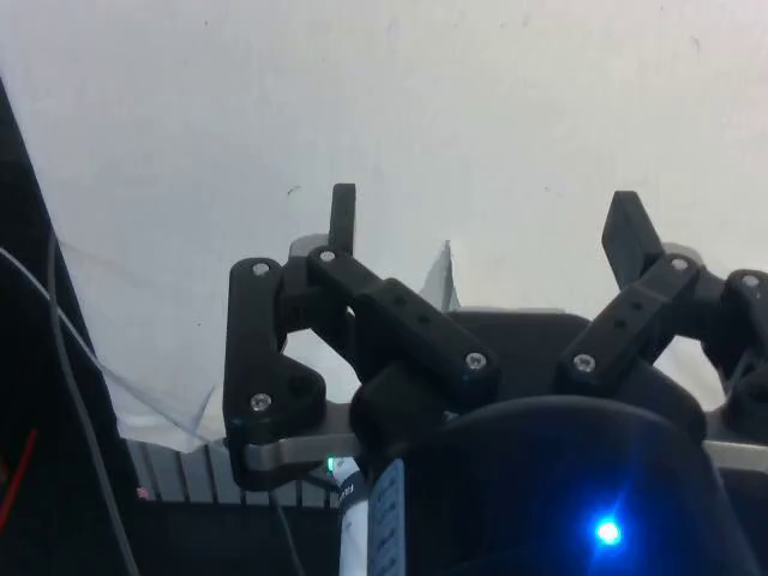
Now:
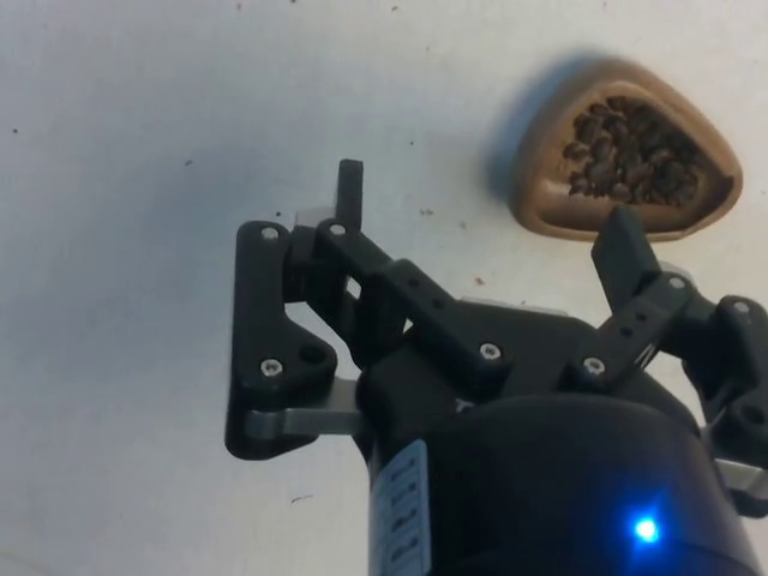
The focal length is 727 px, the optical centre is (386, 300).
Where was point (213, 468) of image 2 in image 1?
[225, 167]
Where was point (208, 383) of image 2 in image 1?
[203, 87]
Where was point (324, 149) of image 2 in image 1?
out of view
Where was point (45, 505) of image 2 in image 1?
[121, 218]
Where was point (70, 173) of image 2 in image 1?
out of view
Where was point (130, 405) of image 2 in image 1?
[157, 115]
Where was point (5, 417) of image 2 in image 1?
[79, 138]
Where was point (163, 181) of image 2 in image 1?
out of view
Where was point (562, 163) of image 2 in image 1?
out of view
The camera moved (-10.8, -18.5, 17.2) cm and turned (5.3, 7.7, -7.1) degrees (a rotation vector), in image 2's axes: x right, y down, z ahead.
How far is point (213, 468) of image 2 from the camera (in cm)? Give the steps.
In image 1: (225, 167)
Lens distortion: small
Corrected for the turn = (225, 167) rotated by (-5.3, -7.7, 7.1) degrees = (136, 206)
Disparity in y = 206 - 468 = -262 px
Pixels from centre = 206 - 300 = -94 px
Depth = (focal length * move down - pixels from centre * move ahead) / disparity = (727 * (-18.5) - (-94) * 17.2) / (-262) = (-13449.5 - (-1616.8)) / (-262) = -11832.7 / (-262) = 45.2 cm
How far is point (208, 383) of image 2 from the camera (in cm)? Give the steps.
In image 1: (203, 87)
Lens distortion: small
Corrected for the turn = (203, 87) rotated by (-5.3, -7.7, 7.1) degrees = (126, 124)
Disparity in y = 124 - 383 = -259 px
Pixels from centre = 124 - 300 = -176 px
Depth = (focal length * move down - pixels from centre * move ahead) / disparity = (727 * (-18.5) - (-176) * 17.2) / (-259) = (-13449.5 - (-3027.2)) / (-259) = -10422.3 / (-259) = 40.2 cm
